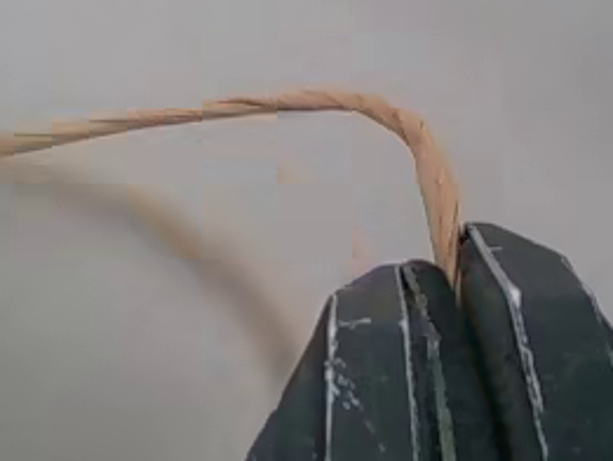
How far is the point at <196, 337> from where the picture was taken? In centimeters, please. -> 14.3
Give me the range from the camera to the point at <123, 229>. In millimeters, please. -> 153
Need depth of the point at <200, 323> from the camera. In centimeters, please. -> 14.5
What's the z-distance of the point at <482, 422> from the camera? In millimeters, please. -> 68
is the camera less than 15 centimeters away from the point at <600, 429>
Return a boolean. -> True
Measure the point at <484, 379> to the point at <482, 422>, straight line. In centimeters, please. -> 0.4
